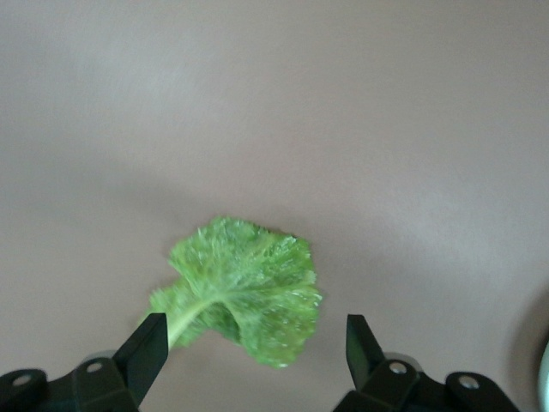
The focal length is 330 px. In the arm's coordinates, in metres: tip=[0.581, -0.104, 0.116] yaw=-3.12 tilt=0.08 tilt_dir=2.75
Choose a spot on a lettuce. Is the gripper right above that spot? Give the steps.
Lettuce: at (244, 293)
Going straight down, the gripper lands at: (254, 269)
Gap right in the picture ~ -0.009 m
Gap up in the picture ~ -0.019 m
Picture right, in the arm's axes = (cos(yaw), sin(yaw)) = (cos(-3.12), sin(-3.12)) = (-1.000, -0.022)
Picture up, in the arm's axes = (-sin(yaw), cos(yaw)) = (0.022, -1.000)
Move = gap right * picture right + gap up * picture up = -0.009 * (-1.000, -0.022) + (-0.019) * (0.022, -1.000) = (0.009, 0.019) m
New position = tip + move = (0.581, -0.104) + (0.009, 0.019) = (0.590, -0.085) m
Length of the move = sqrt(0.009**2 + 0.019**2) = 0.021 m
Lined up (within 0.02 m)? 0.021 >= 0.02, so no
